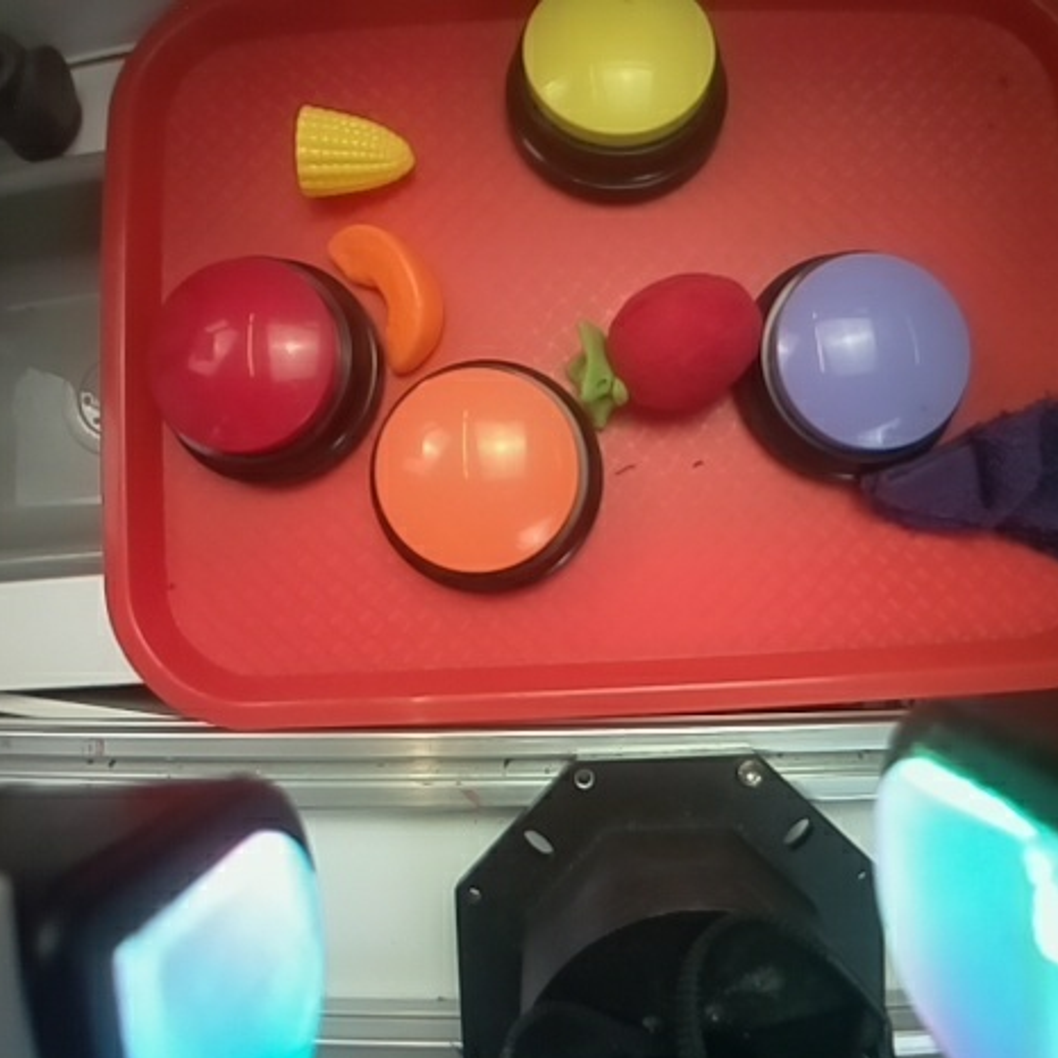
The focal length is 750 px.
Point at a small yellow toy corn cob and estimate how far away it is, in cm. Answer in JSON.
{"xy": [353, 153], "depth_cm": 27.7}
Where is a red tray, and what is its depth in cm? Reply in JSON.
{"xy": [664, 634], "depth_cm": 29.4}
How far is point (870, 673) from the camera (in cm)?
28.6
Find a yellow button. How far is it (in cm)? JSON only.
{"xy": [620, 78], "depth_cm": 26.3}
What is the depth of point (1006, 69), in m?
0.304
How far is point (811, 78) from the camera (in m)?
0.301
